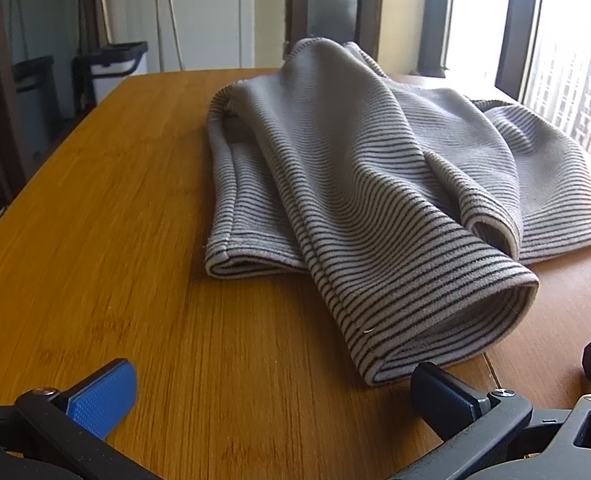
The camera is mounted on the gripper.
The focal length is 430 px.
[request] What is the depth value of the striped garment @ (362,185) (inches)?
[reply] approximately 8.8 inches
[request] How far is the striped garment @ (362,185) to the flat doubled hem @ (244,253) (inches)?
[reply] approximately 2.8 inches
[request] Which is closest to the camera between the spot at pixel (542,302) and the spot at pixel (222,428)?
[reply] the spot at pixel (222,428)
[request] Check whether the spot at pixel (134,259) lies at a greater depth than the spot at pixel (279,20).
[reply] no
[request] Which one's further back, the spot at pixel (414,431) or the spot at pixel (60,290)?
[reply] the spot at pixel (60,290)
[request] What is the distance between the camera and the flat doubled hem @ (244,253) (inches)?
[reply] approximately 8.3 inches
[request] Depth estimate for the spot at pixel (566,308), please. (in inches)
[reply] approximately 8.3 inches
